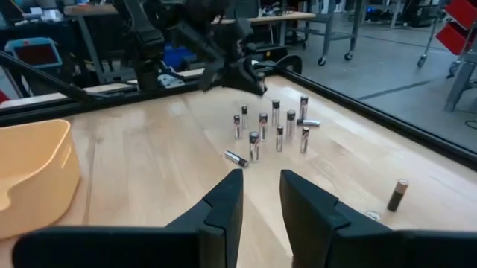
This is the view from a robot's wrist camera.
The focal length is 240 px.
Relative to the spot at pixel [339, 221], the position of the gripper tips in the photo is higher.
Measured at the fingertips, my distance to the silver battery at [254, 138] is 23.5 cm.
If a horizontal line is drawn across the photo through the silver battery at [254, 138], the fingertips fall below it.
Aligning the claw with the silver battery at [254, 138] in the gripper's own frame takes 0.9 cm right and 7.0 cm down.
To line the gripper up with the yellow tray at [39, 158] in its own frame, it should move 31.2 cm left and 10.5 cm down.
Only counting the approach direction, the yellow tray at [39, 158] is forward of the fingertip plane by 22.6 cm.
